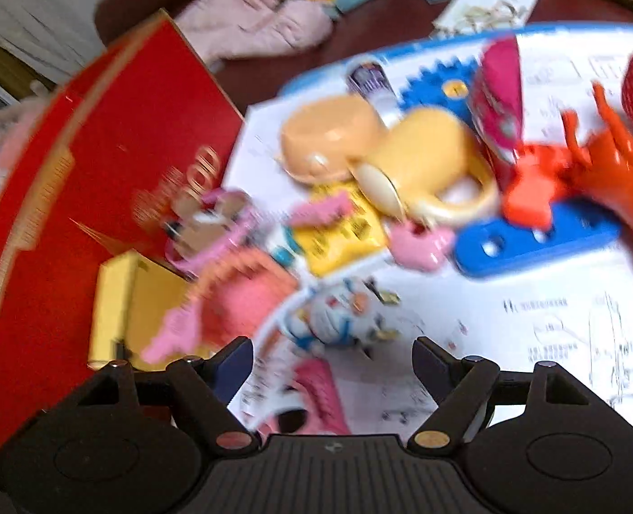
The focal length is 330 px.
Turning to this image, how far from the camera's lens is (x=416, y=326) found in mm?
231

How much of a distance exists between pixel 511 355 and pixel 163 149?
1.213 ft

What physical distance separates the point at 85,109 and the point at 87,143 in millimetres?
31

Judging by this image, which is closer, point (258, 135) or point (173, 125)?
point (173, 125)

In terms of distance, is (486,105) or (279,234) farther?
(279,234)

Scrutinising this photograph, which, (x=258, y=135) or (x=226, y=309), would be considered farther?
(x=258, y=135)

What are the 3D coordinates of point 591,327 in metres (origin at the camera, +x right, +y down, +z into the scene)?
(0.183, 0.047, 0.167)

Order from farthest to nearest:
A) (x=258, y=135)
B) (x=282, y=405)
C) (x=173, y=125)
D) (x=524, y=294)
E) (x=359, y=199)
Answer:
1. (x=258, y=135)
2. (x=173, y=125)
3. (x=359, y=199)
4. (x=282, y=405)
5. (x=524, y=294)

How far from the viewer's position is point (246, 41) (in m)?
0.603

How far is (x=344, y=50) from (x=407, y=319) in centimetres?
50.6

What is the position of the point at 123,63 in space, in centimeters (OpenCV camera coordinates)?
(-19.0, -18.9, 25.1)

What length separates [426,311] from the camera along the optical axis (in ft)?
0.761

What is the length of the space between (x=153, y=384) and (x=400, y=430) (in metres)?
0.184

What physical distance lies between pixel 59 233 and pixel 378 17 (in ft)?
2.051

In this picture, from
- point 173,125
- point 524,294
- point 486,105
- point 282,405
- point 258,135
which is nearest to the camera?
point 486,105

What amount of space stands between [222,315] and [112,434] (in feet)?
0.776

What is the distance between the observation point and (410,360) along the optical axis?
0.730 ft

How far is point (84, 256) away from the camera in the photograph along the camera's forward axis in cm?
24.8

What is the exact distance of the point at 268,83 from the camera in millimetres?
552

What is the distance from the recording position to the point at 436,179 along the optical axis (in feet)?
0.743

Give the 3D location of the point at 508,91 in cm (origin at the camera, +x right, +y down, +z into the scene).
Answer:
(11.3, -10.0, 16.0)

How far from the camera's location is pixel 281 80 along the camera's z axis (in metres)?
0.545

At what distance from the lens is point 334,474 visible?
47 mm
